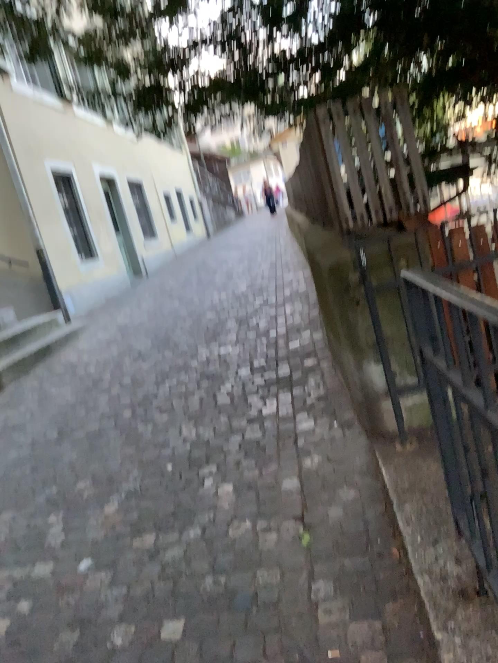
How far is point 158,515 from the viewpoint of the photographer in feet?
8.25

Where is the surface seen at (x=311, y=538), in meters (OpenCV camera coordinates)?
(0.24, 0.80, 2.07)

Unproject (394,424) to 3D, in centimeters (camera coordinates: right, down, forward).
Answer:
(68, 47, 256)

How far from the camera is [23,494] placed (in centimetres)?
296

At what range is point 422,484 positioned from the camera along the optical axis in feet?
7.17

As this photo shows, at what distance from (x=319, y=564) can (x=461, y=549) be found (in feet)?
1.89

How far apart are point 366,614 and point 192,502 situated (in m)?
1.02

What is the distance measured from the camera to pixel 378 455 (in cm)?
253

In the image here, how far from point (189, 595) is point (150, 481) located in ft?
3.12

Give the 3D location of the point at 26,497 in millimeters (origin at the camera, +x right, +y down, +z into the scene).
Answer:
(-1173, 917, 2928)

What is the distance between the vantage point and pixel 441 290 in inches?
45.0

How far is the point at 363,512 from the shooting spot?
2191 millimetres

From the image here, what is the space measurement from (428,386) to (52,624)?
164 cm

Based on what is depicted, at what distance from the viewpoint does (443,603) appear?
1.50 meters

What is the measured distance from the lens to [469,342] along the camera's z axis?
112 centimetres

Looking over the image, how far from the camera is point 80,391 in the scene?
419cm
